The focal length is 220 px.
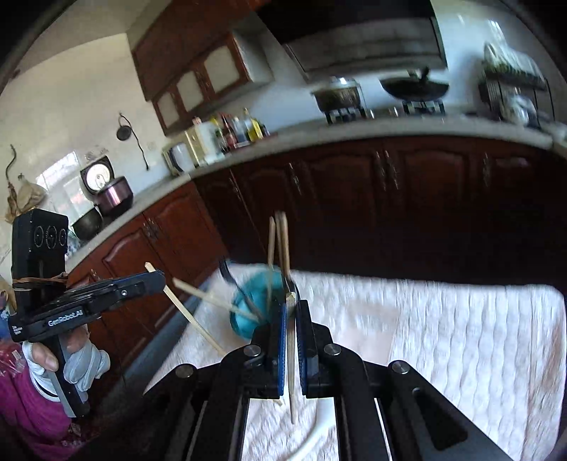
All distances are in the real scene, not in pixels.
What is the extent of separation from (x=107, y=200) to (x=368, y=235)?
57.36 inches

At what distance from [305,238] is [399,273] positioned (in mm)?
552

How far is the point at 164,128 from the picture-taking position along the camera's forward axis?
1.520 metres

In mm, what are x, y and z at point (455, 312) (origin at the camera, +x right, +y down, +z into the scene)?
(289, 104, 280)

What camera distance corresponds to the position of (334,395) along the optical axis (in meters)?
0.064

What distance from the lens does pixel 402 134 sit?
0.642 meters

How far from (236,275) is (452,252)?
94.4 centimetres

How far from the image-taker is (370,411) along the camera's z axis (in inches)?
1.89

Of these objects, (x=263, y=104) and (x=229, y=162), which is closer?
(x=229, y=162)

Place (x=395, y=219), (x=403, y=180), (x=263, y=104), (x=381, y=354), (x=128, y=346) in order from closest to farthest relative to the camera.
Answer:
(x=381, y=354) → (x=403, y=180) → (x=395, y=219) → (x=128, y=346) → (x=263, y=104)

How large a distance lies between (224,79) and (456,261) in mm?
1686

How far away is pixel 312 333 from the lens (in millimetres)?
89

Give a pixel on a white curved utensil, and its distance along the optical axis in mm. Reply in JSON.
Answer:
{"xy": [315, 436], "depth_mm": 234}

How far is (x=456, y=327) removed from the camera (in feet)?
0.883

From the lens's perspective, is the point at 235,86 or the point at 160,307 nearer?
the point at 235,86

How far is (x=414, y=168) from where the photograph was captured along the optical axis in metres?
0.696

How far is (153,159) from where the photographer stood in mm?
1534

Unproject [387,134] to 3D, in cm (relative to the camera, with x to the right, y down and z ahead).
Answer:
(38.0, -43.8, 66.8)
